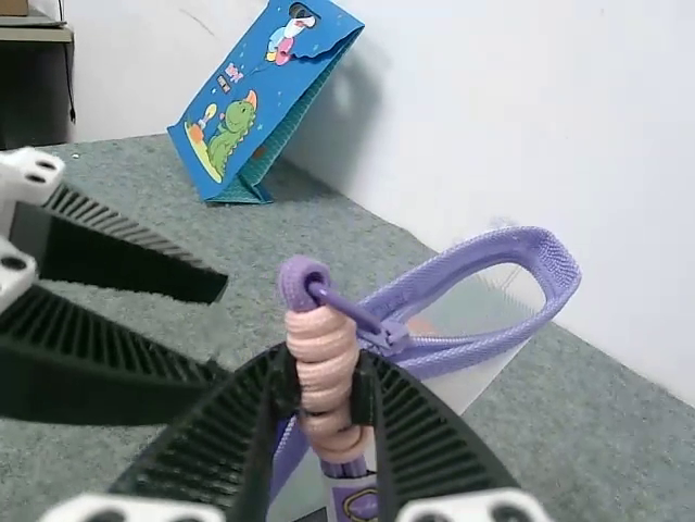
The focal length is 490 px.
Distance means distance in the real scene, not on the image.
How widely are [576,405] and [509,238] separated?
1.027 feet

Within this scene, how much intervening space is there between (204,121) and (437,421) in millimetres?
636

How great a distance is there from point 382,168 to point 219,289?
0.49 meters

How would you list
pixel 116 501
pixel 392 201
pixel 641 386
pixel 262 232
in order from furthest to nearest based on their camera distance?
pixel 392 201
pixel 262 232
pixel 641 386
pixel 116 501

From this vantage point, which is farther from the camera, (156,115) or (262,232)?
(156,115)

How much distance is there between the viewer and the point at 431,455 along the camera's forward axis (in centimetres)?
8.8

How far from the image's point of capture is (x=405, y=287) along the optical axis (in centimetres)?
15.3

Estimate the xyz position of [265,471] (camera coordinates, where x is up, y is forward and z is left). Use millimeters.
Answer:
(-41, 95, 18)

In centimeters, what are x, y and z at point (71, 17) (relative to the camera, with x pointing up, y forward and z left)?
(54.3, 108.9, 64.1)

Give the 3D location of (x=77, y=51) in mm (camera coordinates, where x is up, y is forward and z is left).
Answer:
(477, 1114, 639)

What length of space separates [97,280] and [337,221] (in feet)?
1.56

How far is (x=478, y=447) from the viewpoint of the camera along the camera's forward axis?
0.290 ft

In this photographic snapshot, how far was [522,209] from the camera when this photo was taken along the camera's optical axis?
0.53m

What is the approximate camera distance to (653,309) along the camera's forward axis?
1.570 feet

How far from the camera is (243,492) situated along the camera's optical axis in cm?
8.1

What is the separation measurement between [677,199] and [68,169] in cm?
65.2

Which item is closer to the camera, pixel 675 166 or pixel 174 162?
pixel 675 166

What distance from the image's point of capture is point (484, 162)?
54.8 cm

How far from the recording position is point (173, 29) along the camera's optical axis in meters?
0.85

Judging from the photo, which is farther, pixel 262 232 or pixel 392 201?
pixel 392 201

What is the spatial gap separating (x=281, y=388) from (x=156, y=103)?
978 mm

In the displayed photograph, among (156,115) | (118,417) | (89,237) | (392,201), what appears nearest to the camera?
(118,417)

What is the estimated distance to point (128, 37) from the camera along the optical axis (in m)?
0.95
